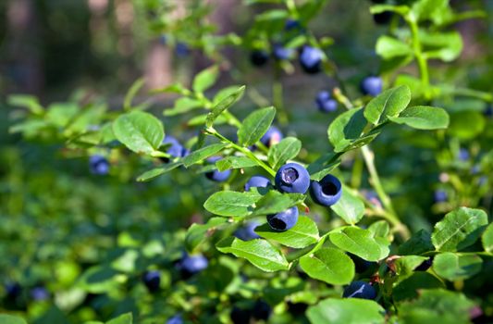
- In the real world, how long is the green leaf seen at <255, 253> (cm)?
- 1.8 cm
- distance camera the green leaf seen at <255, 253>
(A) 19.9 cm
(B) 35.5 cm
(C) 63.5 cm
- (A) 19.9 cm
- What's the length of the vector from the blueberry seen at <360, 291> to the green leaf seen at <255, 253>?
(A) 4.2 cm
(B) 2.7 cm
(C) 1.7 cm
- (B) 2.7 cm
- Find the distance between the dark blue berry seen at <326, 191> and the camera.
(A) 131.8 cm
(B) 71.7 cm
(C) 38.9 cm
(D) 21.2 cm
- (D) 21.2 cm
